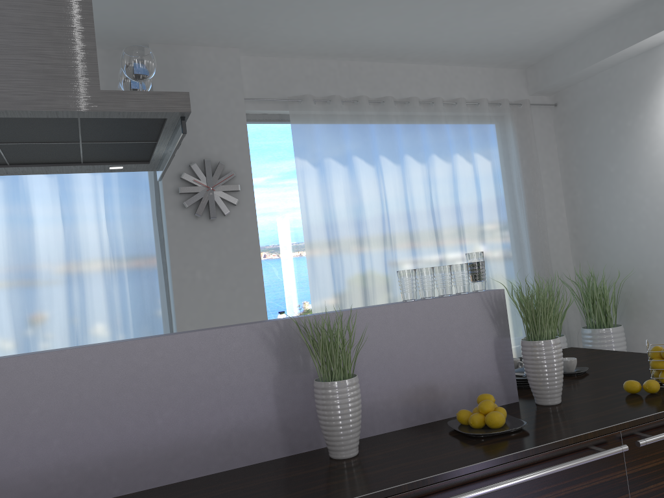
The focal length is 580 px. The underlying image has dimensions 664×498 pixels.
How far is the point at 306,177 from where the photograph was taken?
5.22 meters

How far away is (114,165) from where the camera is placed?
2.56 m

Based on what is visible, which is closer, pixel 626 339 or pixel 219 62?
pixel 219 62

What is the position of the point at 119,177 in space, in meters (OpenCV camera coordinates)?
(-1.71, -0.58, 4.62)

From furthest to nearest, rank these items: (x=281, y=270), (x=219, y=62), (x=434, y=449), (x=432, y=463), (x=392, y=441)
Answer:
1. (x=281, y=270)
2. (x=219, y=62)
3. (x=392, y=441)
4. (x=434, y=449)
5. (x=432, y=463)

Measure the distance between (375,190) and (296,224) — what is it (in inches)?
31.9

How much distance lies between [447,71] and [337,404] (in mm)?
4970

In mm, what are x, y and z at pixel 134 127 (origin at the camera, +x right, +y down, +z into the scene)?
(-712, -438, 2074)

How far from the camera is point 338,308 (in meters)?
5.17

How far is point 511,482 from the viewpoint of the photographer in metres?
1.60

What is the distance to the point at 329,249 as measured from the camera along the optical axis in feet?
17.0

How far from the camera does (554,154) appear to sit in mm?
6458

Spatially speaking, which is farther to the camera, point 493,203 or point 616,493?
point 493,203

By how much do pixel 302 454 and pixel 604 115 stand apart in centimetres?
532

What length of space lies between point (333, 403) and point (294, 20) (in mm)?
3639

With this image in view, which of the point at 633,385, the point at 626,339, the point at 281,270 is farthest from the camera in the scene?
the point at 626,339

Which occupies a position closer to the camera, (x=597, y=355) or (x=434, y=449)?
(x=434, y=449)

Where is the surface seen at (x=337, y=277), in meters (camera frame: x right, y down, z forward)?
(0.05, 0.26, 5.23)

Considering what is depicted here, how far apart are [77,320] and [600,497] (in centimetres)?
380

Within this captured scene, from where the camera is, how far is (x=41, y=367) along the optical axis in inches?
64.8

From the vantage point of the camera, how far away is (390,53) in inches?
216

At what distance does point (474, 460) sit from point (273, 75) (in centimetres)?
432

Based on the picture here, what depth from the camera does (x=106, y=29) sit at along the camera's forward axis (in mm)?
4376
